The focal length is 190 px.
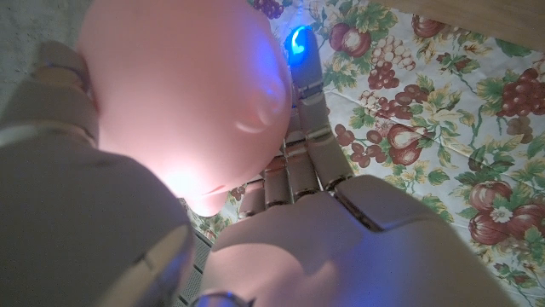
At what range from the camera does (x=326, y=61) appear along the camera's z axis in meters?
0.480

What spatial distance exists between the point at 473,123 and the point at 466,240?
0.231 meters

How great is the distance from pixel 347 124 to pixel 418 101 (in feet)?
0.489

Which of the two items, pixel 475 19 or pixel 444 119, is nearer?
pixel 475 19

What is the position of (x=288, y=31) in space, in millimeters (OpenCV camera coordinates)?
(53, -309, 506)

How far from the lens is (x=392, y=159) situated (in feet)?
1.477

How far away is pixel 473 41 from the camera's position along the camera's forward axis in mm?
372

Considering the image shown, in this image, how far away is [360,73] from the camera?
45.3 cm

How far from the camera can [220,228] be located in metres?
0.739

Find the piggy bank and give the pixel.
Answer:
(187,94)

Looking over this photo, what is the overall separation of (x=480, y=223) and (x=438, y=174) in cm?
12.1

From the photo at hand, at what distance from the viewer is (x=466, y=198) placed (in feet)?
1.330

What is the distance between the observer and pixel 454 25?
14.70 inches

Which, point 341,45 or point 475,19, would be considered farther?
point 341,45

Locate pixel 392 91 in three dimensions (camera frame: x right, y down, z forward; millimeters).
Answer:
(282, -138, 433)

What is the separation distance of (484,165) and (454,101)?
0.439 feet

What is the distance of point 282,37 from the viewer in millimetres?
516

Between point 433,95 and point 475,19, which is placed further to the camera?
point 433,95
